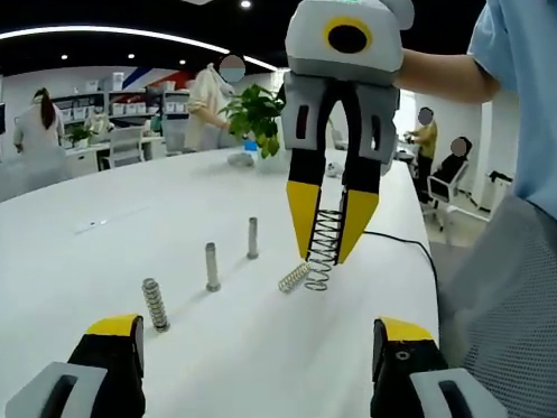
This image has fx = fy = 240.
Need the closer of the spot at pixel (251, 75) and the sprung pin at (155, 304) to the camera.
That's the sprung pin at (155, 304).
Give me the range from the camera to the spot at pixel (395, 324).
Somewhere near 9.2 centimetres.
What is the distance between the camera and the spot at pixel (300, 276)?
The depth is 28.4 centimetres.
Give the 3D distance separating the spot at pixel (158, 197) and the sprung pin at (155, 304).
I get 43.3 centimetres.
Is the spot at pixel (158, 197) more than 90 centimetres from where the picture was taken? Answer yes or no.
no
